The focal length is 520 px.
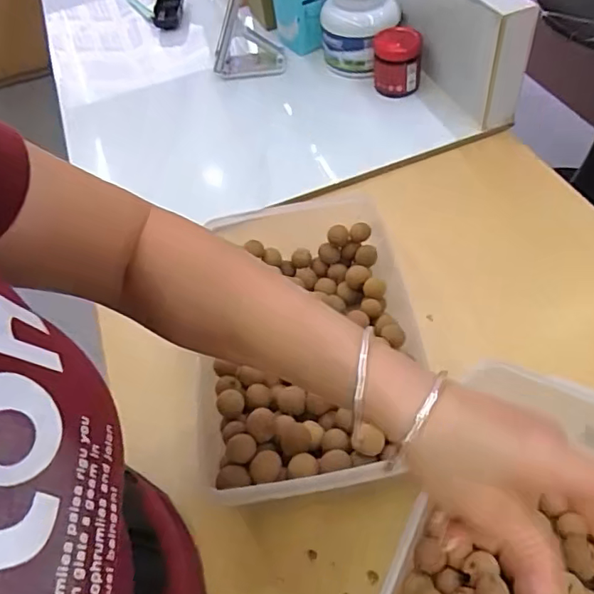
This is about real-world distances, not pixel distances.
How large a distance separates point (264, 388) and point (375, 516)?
142 millimetres

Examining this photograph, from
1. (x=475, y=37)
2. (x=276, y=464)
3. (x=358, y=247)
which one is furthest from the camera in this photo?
(x=475, y=37)

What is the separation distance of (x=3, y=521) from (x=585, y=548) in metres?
0.382

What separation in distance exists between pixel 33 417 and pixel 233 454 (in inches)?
8.88

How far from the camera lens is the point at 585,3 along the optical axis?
1128 mm

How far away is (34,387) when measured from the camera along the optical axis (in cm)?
21.3

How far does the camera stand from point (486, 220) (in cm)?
58.4

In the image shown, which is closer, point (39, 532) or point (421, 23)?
point (39, 532)

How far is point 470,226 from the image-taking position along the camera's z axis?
590mm

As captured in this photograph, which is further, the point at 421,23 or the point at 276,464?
the point at 421,23

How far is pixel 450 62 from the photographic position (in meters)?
0.811

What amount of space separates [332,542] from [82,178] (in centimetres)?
33.9

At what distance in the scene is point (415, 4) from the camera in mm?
748

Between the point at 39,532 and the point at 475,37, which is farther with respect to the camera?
the point at 475,37

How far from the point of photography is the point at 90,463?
224 mm

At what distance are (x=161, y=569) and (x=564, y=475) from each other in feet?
0.748

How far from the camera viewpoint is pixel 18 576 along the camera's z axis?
0.605 feet

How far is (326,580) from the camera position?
1.411 feet

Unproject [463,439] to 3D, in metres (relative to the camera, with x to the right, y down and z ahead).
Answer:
(0.079, 0.066, 0.244)

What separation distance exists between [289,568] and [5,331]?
12.70 inches

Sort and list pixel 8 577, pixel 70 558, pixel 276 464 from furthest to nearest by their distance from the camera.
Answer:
pixel 276 464, pixel 70 558, pixel 8 577

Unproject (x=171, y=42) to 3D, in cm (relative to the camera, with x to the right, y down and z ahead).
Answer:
(-22.6, -46.7, 94.4)

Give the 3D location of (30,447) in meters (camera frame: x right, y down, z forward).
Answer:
(-0.096, 0.054, 0.202)
